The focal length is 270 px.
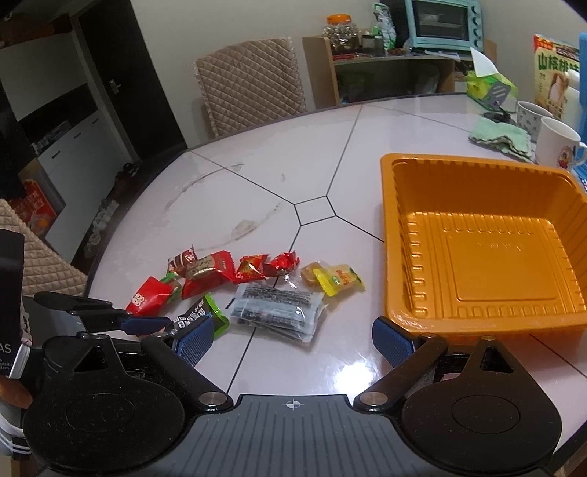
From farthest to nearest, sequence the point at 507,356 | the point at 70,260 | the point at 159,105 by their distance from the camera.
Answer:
the point at 159,105
the point at 70,260
the point at 507,356

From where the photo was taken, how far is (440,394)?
5.4 cm

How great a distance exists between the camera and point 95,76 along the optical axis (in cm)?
187.9

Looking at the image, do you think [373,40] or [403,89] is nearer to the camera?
[373,40]

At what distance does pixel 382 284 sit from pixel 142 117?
10.250 feet

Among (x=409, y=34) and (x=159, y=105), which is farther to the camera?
(x=159, y=105)

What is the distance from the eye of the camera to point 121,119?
235.4 centimetres

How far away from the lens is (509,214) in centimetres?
26.3

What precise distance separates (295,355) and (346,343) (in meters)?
0.045

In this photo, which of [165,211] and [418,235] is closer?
[418,235]

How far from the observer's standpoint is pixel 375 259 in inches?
10.86

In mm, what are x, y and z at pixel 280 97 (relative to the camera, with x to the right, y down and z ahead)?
(-55, -678, 1060)

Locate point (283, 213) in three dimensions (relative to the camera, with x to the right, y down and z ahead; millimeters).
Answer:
(-13, -52, 357)

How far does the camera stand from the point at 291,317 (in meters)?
0.226

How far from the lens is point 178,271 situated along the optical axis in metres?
0.293

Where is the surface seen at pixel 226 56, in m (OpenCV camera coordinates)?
(-0.280, -0.826, 0.913)

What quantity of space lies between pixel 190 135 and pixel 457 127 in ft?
4.364

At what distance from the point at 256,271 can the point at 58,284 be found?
845 millimetres

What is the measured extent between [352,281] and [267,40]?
3.701 ft

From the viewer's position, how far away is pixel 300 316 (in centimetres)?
22.5

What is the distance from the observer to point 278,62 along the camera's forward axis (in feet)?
3.136

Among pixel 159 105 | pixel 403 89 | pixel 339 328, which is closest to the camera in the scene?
pixel 339 328

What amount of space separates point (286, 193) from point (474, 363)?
13.68 inches
